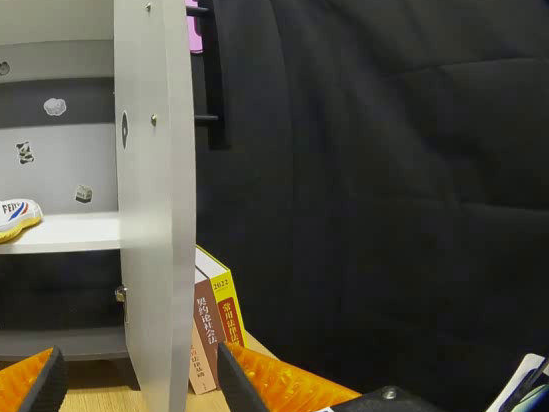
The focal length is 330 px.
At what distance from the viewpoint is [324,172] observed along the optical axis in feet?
3.53

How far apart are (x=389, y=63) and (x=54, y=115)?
947 millimetres

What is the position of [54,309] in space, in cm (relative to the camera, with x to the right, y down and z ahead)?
(-37.6, 22.4, 44.8)

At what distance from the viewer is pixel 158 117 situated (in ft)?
0.61

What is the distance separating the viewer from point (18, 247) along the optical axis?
0.31 m

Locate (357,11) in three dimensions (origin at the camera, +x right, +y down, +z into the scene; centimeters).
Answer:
(37.7, -71.3, 89.5)

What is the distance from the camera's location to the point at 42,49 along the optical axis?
1.562 ft

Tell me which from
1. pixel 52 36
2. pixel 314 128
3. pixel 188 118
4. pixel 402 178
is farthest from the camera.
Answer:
pixel 314 128

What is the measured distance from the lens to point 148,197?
22.5 cm

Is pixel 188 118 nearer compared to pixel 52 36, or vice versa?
pixel 188 118

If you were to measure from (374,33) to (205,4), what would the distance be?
89.6 cm

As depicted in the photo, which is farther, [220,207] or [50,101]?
[220,207]

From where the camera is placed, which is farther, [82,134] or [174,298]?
[82,134]

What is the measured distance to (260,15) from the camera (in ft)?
3.49

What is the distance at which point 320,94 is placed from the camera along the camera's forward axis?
3.464 ft

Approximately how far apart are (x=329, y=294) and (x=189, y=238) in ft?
3.17

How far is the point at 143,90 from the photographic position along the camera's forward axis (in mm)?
214

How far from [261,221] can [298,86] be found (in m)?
0.56

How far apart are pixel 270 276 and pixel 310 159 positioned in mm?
484

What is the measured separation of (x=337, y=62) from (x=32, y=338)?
1177 millimetres

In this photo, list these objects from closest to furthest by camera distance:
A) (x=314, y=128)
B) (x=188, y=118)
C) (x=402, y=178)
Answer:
(x=188, y=118) → (x=402, y=178) → (x=314, y=128)

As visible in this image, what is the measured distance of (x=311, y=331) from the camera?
1097 millimetres

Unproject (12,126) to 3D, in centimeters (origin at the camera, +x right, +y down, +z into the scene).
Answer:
(-51.3, -19.4, 46.8)
